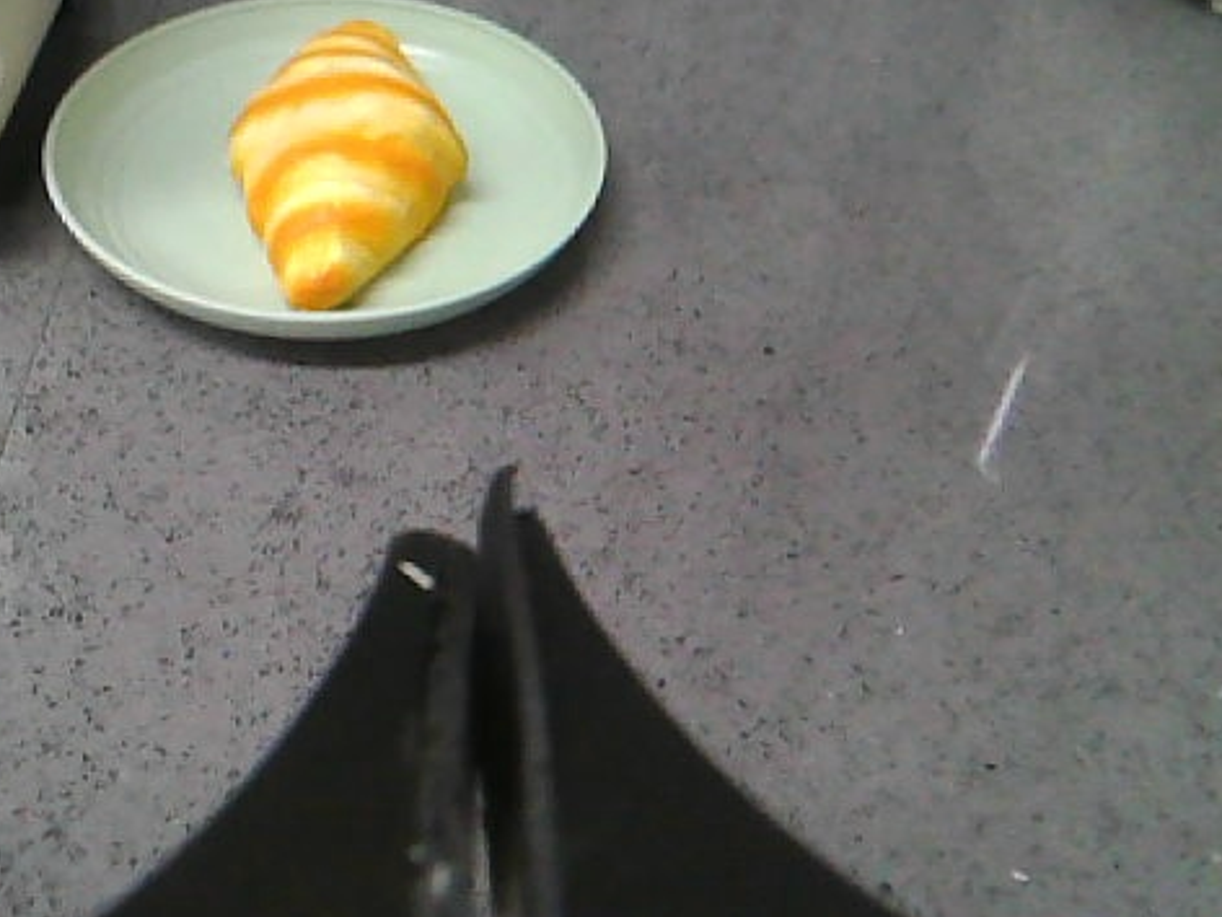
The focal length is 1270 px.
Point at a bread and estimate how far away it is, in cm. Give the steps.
Pixel: (348, 156)
Opposite edges: (256, 233), (426, 85)
Size in the image = sqrt((426 - 256)^2 + (233 - 85)^2) = 225 px
Physical size: about 7.8 cm
Distance = focal length * physical size / size in the image = 1270 * 7.8 / 225 = 44.0 cm
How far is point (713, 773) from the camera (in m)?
0.07
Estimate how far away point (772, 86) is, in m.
0.54
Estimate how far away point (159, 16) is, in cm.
55.8
